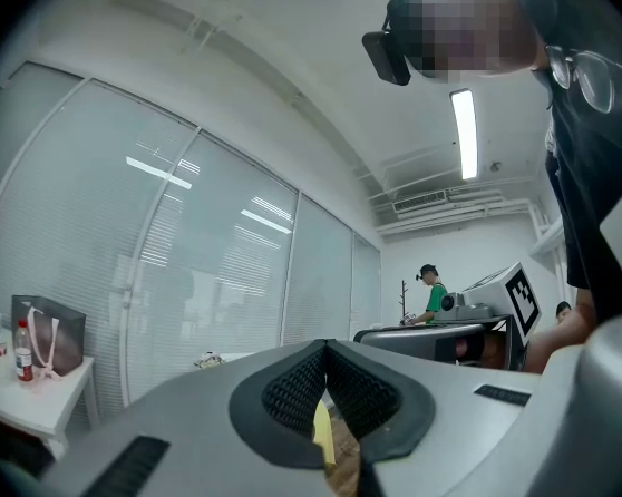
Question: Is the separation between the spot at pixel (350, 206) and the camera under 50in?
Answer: No.

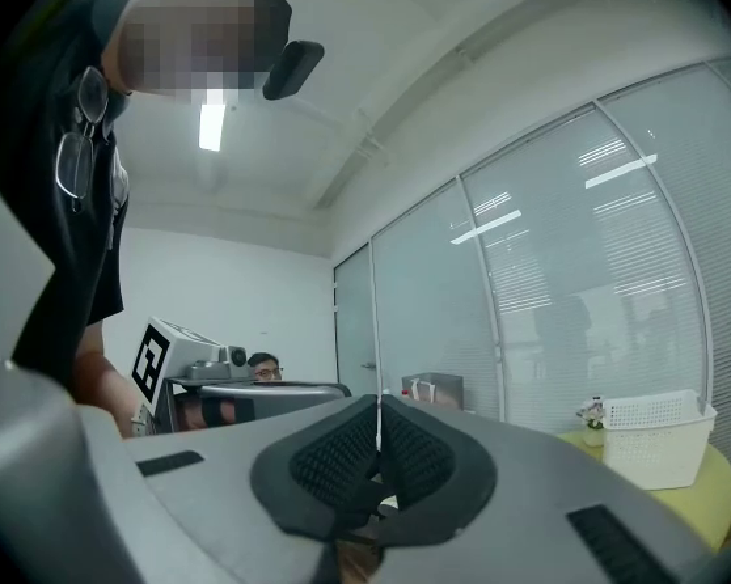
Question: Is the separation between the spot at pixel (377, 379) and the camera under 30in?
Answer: No.

